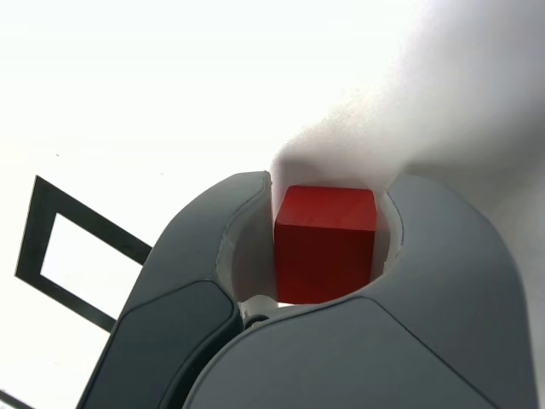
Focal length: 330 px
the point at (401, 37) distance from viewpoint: 12.6 cm
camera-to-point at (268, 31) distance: 13.5 cm
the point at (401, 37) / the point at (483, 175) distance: 6.8 cm
